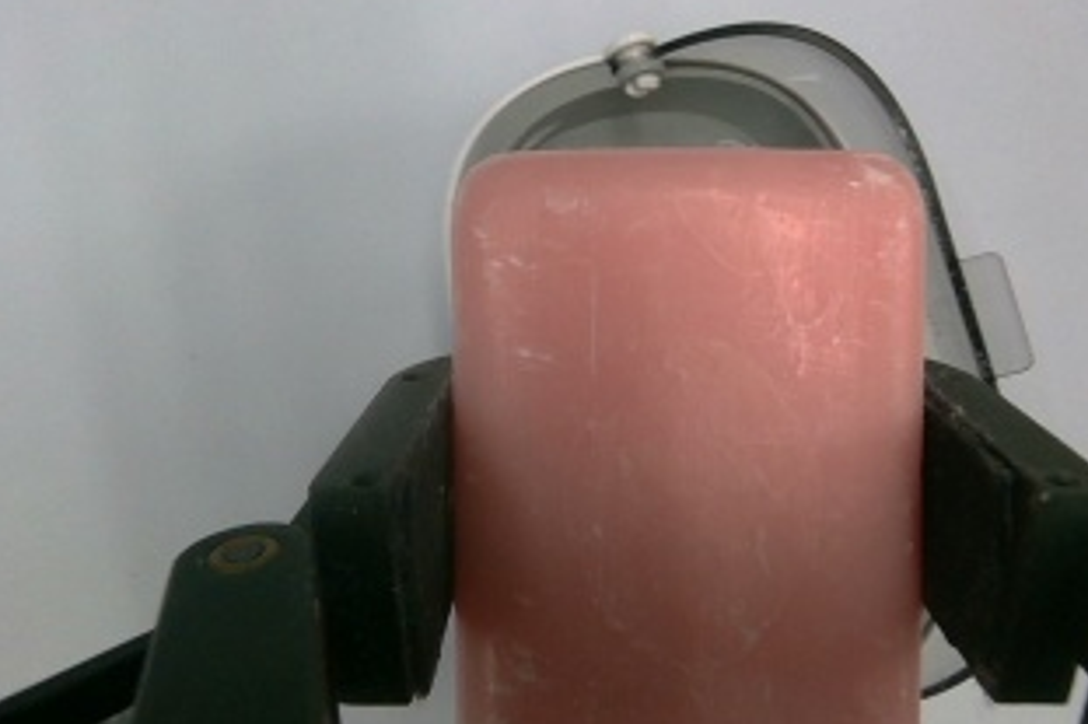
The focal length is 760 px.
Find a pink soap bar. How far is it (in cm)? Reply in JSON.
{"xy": [690, 281], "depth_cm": 7.8}
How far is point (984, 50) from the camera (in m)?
0.19
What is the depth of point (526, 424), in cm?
8.0
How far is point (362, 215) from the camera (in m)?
0.18
